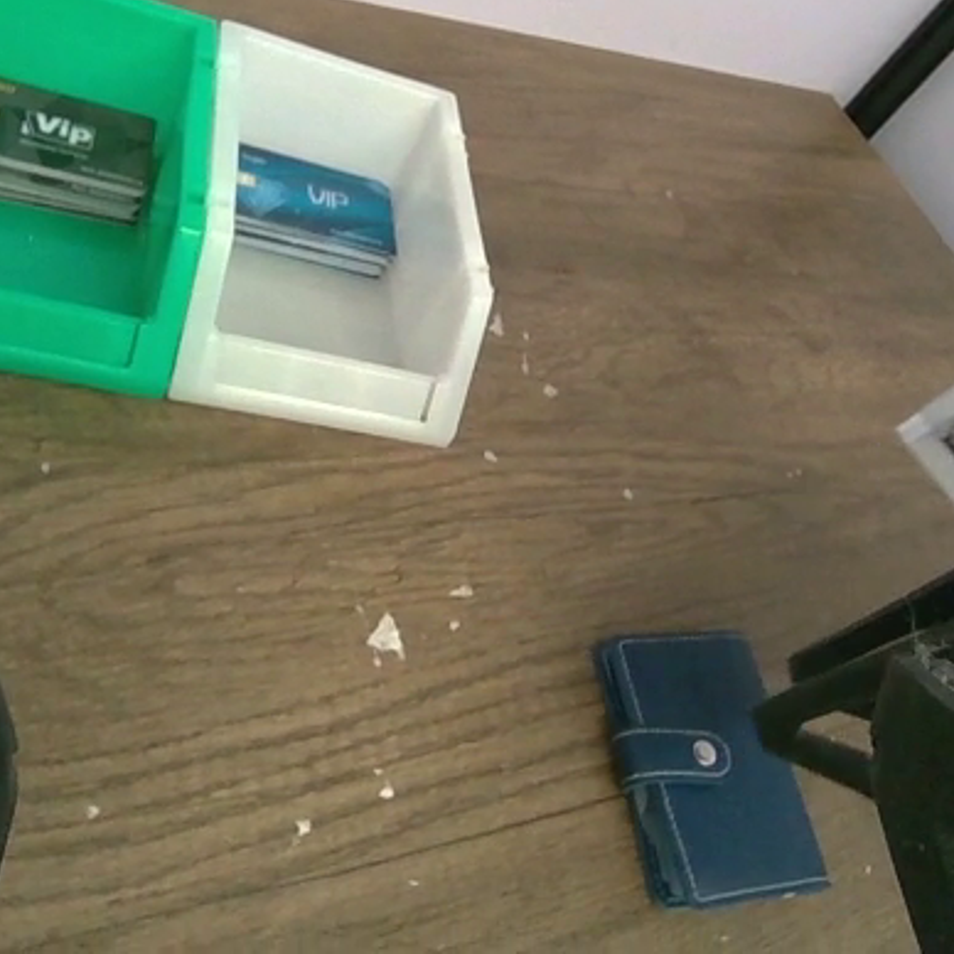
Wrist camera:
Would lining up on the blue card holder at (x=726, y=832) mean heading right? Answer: yes
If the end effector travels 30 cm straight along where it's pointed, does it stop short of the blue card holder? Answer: no
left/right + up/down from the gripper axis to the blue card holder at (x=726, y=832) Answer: 10.8 cm to the right; 23.7 cm down
